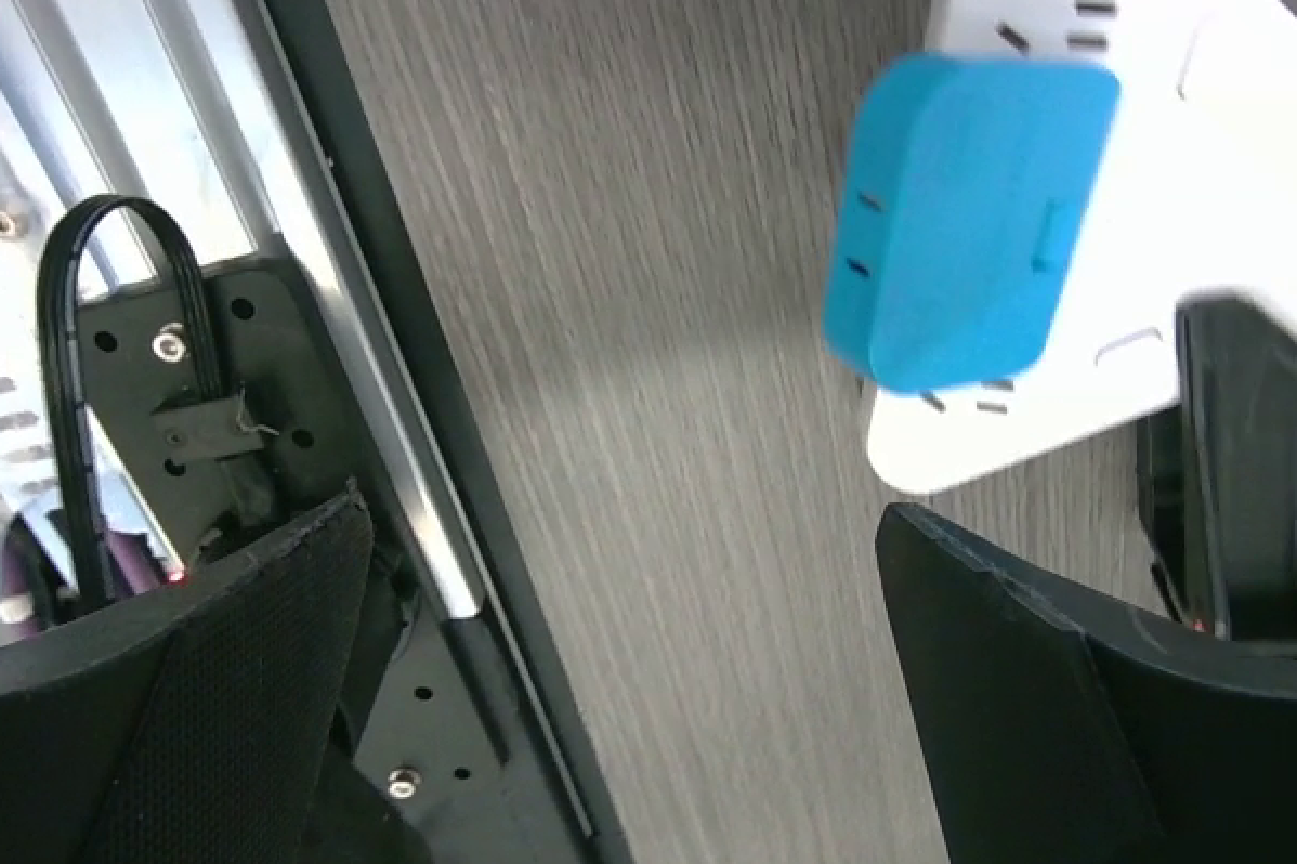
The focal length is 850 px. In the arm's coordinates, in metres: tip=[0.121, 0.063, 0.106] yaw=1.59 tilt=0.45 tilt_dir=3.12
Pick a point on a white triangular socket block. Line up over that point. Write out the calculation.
White triangular socket block: at (1217, 189)
Spot straight below the gripper: (625, 337)
Gap right in the picture ≈ 0.123 m
Gap up in the picture ≈ 0.051 m
Picture right, in the arm's axes = (cos(yaw), sin(yaw)) = (cos(1.59), sin(1.59)) = (-0.019, 1.000)
Picture up, in the arm's axes = (-sin(yaw), cos(yaw)) = (-1.000, -0.019)
Move = gap right × picture right + gap up × picture up = 0.123 × (-0.019, 1.000) + 0.051 × (-1.000, -0.019) = (-0.053, 0.122) m
Goal = tip + move = (0.121, 0.063) + (-0.053, 0.122) = (0.068, 0.185) m
Length of the move = √((-0.053)² + 0.122²) = 0.133 m
Lined up already (within 0.02 m)? 0.133 ≥ 0.02, so no
